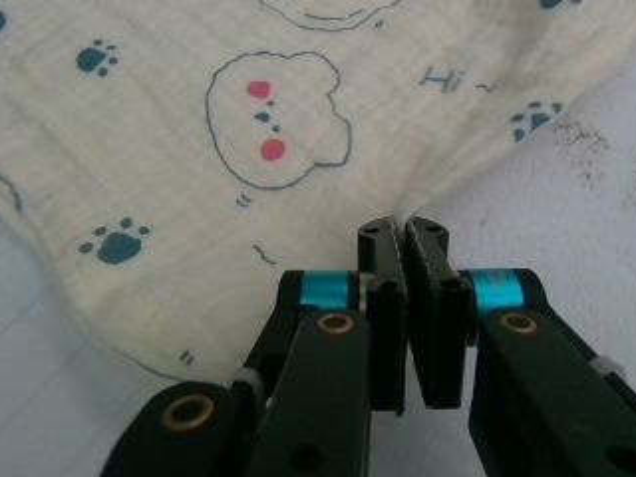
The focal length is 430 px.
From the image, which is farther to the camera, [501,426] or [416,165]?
[416,165]

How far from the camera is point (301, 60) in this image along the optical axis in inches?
5.89

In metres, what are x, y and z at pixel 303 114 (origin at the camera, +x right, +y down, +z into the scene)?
(-0.005, -0.040, 0.139)

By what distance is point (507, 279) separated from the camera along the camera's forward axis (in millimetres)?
77

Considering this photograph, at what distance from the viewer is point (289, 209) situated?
125mm

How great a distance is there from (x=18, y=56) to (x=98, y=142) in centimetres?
5.2

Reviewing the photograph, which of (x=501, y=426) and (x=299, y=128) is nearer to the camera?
(x=501, y=426)

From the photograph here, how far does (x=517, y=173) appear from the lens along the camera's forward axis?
125 millimetres

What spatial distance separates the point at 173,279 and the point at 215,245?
1.4 cm

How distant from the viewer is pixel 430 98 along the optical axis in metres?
0.139

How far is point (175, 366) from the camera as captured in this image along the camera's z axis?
0.108 m

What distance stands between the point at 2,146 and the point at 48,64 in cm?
3.4

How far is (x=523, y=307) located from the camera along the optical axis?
7.4cm

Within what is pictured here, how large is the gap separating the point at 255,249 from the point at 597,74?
5.02 inches

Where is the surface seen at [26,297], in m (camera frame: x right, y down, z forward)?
(-0.076, 0.015, 0.119)

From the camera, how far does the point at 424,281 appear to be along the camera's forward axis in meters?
0.079

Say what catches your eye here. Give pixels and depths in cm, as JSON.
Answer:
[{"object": "cloth", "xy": [159, 150], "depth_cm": 13.7}]

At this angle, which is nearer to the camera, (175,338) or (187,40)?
(175,338)
